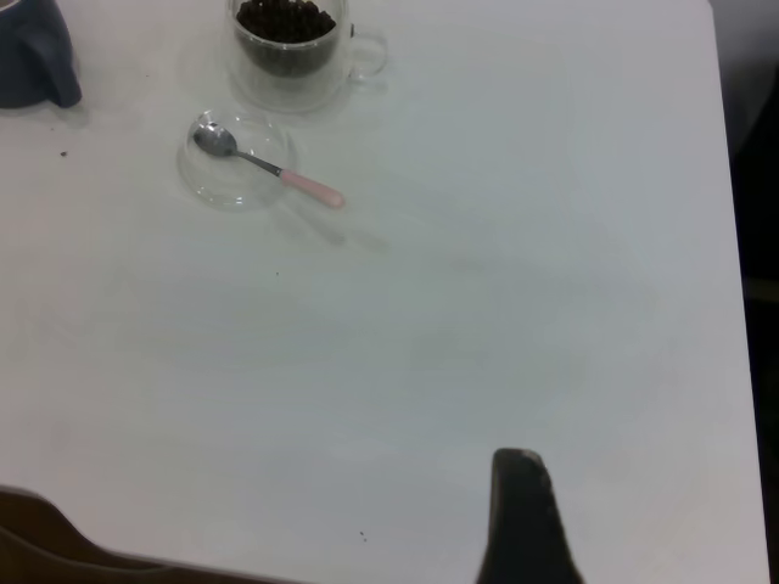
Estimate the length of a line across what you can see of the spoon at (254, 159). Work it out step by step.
True span ≈ 12.9 cm
Edge pixels: (196, 130), (344, 204)
Span in pixels = √((344 − 196)² + (204 − 130)²) = 165 px
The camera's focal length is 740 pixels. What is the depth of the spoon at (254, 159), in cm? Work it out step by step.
Distance = focal length × true span ÷ span in pixels = 740 × 12.9 ÷ 165 = 57.9 cm
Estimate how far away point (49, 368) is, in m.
0.470
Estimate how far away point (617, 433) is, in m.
0.491
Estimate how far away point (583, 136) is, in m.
0.608
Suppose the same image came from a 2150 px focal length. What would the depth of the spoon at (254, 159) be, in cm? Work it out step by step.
Distance = focal length × true span ÷ span in pixels = 2150 × 12.9 ÷ 165 = 168.1 cm
